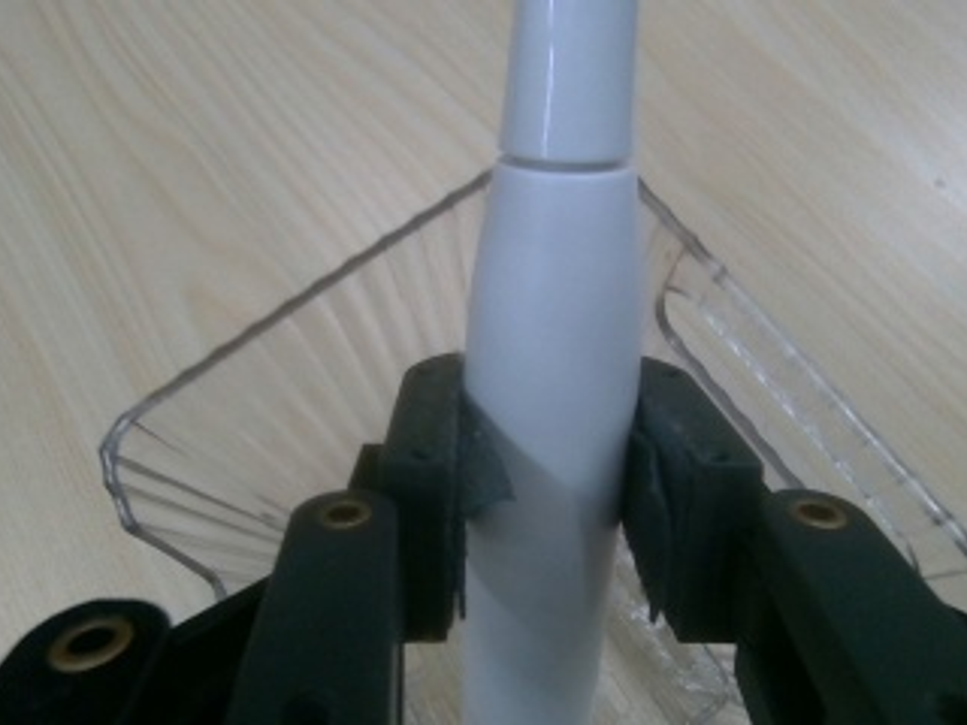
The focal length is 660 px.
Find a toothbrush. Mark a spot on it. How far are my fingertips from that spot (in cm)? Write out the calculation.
Where the fingertips would meet: at (531, 400), depth ≈ 11.2 cm
Toothbrush: at (554, 318), depth ≈ 8.1 cm
Ahead = object depth - fingertip depth = 8.1 - 11.2 = -3.1 cm
Right of the fingertips ≈ 0.0 cm
Down from the fingertips ≈ -1.2 cm
Distance = sqrt(ahead^2 + right^2 + down^2) = sqrt((-3.1)^2 + 0.0^2 + (-1.2)^2) = 3.3 cm
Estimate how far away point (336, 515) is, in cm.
7.1
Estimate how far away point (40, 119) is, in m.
0.259
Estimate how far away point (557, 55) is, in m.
0.076
